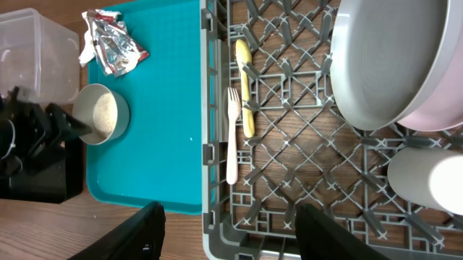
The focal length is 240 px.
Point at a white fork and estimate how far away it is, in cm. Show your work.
Location: (234, 97)
Edge pixels: (233, 183), (234, 88)
Size in the image = √((234 - 233)² + (183 - 88)²) = 95 px
True size ≈ 15.5 cm
Distance from the camera = focal length · true size / size in the image = 240 · 15.5 / 95 = 39.2 cm
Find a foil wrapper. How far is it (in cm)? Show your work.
Location: (119, 53)
Edge pixels: (94, 52), (125, 27)
Size in the image = √((125 - 94)² + (52 - 27)²) = 40 px
True size ≈ 7.5 cm
Distance from the camera = focal length · true size / size in the image = 240 · 7.5 / 40 = 45.0 cm
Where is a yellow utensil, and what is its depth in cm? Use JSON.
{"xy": [243, 53], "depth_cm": 36.9}
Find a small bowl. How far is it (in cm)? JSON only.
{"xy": [90, 93], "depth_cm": 47.9}
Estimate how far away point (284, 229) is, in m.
0.38
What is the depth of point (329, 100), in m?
0.33
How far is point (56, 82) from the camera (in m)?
0.47
